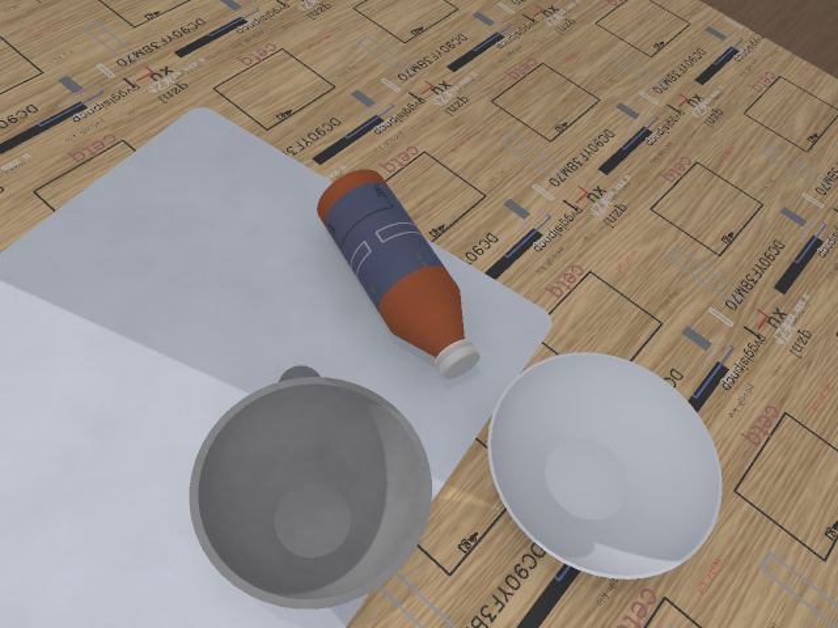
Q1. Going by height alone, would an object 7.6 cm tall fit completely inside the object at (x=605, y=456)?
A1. no

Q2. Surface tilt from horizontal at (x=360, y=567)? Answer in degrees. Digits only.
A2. 57

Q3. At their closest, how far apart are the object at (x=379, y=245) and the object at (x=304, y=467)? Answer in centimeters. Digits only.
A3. 6.9

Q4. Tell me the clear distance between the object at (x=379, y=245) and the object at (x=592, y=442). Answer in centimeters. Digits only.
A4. 3.1

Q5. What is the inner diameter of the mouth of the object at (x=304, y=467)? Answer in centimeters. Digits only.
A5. 12.8

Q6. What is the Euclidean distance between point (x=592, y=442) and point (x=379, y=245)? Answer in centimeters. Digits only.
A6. 21.2

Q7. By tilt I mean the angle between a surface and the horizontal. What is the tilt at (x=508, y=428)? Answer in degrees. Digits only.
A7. 42

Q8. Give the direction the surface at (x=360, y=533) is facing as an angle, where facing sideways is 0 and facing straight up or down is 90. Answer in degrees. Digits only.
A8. 41

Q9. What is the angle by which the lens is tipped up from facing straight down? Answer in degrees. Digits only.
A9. 33

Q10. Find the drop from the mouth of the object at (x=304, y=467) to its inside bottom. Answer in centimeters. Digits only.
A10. 6.7

